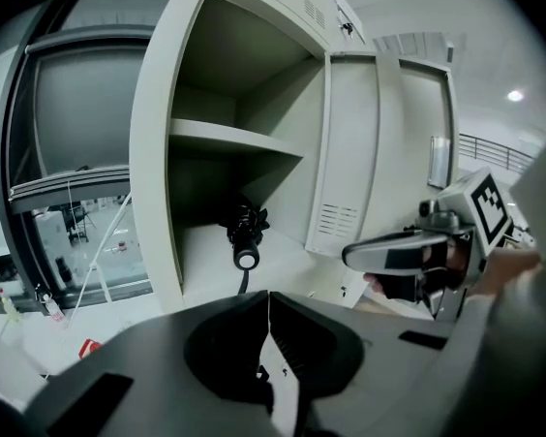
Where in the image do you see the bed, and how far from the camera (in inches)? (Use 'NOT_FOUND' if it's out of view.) NOT_FOUND
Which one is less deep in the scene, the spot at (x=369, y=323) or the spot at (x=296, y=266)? the spot at (x=369, y=323)
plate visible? no
